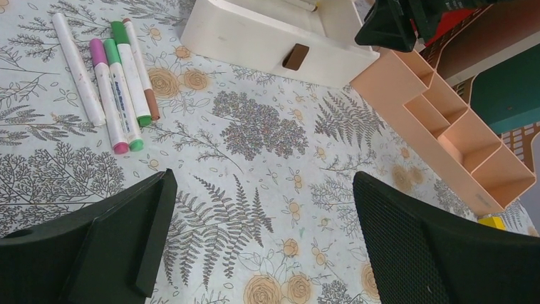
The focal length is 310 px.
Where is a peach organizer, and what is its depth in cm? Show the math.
Location: (400, 85)
Opposite edges: (419, 154), (468, 106)
Apparent size = sqrt((468 - 419)^2 + (154 - 106)^2) = 69 px
True size ≈ 10.5 cm
Distance from the camera = focal length * true size / apparent size = 310 * 10.5 / 69 = 47.2 cm
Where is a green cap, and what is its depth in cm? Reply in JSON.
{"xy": [113, 58], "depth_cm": 30.0}
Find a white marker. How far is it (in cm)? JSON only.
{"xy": [88, 95], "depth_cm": 27.2}
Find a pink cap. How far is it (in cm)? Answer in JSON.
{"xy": [96, 47], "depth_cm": 29.8}
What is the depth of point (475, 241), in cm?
6.2
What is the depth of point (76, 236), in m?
0.07
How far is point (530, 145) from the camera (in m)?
0.55
